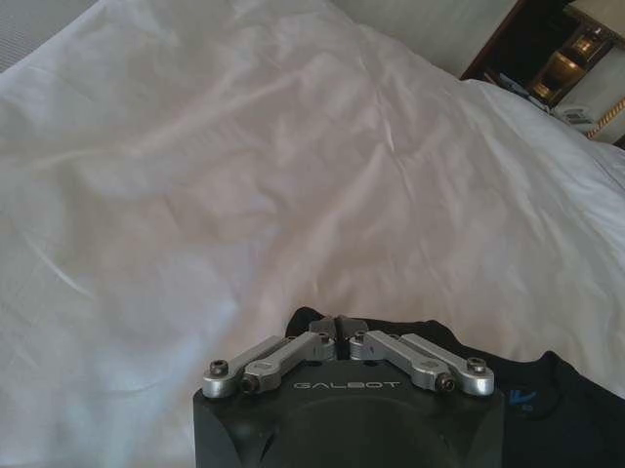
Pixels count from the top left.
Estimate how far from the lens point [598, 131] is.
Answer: 2.077 m.
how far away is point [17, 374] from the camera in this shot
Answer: 0.185 m.
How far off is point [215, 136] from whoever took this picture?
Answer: 0.425 m.
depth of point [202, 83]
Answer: 0.498 m.
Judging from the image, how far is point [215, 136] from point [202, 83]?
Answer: 0.120 m.
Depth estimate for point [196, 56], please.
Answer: 0.542 m.
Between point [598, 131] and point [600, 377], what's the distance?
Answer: 2.124 m.
